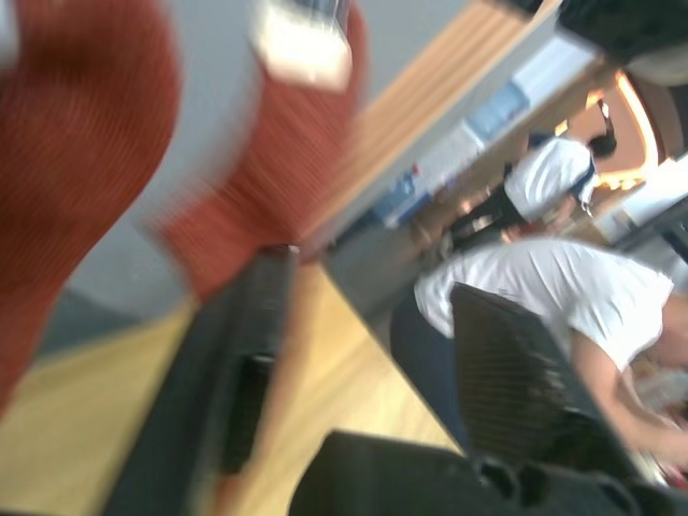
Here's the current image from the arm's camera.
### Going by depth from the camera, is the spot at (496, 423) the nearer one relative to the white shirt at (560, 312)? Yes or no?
Yes

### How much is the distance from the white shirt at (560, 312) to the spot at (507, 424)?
About 98.2 cm.

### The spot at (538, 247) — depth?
Its depth is about 99.2 cm.

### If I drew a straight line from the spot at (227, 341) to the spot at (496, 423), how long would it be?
approx 4.9 cm

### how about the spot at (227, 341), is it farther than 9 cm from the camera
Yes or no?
No

